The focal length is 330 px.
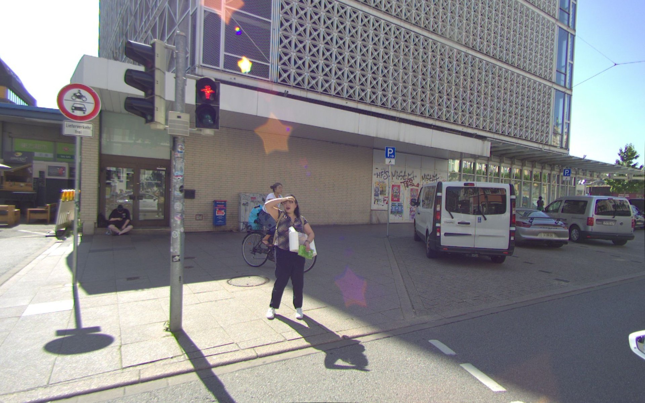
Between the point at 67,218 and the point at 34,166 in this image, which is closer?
the point at 67,218

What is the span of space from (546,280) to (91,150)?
13.0 metres

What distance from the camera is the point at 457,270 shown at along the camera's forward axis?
23.8 ft

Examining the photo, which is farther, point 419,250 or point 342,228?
point 342,228

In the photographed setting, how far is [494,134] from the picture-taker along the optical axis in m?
20.1

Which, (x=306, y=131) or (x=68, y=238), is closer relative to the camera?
(x=68, y=238)

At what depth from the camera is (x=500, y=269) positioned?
7.32m

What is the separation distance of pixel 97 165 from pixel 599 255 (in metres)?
15.9

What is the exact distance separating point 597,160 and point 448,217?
24590mm

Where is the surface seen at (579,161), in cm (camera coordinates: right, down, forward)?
(1898, -304, 2468)

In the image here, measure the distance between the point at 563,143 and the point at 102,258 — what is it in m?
28.8

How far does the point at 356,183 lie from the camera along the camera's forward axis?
52.7ft

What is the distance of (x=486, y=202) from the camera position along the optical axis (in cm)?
772

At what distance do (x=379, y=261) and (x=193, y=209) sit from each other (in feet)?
25.4

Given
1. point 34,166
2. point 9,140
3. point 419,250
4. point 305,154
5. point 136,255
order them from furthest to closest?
point 9,140 → point 34,166 → point 305,154 → point 419,250 → point 136,255

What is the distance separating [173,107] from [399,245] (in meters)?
7.82

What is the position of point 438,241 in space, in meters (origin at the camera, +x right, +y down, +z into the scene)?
(2.70, 0.86, 7.84)

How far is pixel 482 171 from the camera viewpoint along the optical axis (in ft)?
70.2

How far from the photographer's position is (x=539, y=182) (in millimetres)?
24617

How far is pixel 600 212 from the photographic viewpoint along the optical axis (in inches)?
482

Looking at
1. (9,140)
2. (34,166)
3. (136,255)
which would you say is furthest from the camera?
(9,140)

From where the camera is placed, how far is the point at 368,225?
16.4 meters

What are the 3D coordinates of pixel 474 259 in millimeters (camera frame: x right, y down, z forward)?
(3758, 1342, 8302)
